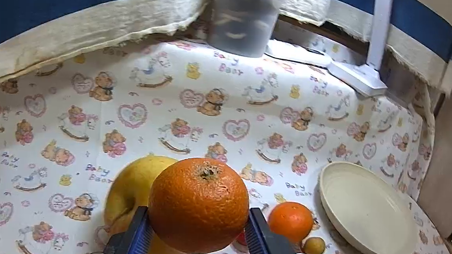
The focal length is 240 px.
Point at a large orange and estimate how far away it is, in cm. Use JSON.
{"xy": [198, 199], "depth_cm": 9.2}
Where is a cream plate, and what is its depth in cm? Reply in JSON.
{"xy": [364, 207], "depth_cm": 29.1}
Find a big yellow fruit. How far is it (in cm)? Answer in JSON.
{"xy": [130, 188], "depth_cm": 17.2}
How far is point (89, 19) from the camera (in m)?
0.186
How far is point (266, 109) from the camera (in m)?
0.296
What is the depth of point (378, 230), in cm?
25.8
